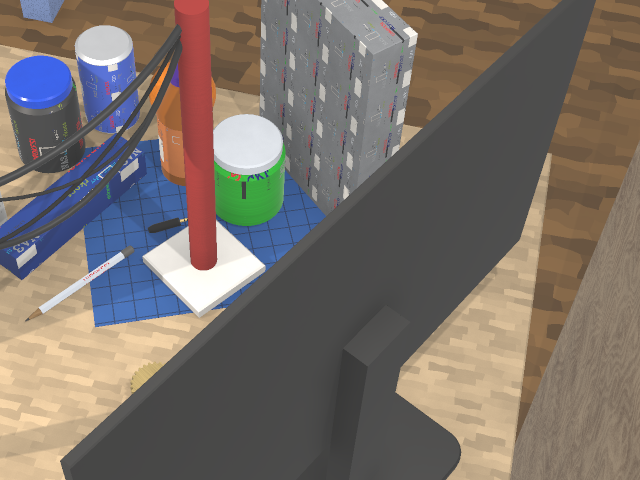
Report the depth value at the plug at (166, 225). ~1.30 meters
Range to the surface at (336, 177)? ~1.26 meters
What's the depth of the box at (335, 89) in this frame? ~1.17 meters
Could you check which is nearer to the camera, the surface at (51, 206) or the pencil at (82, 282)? the surface at (51, 206)
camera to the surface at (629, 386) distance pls ~1.14 meters
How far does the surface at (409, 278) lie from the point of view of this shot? ~0.94 meters
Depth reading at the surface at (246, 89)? ~2.59 meters
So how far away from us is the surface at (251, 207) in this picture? ~1.28 meters
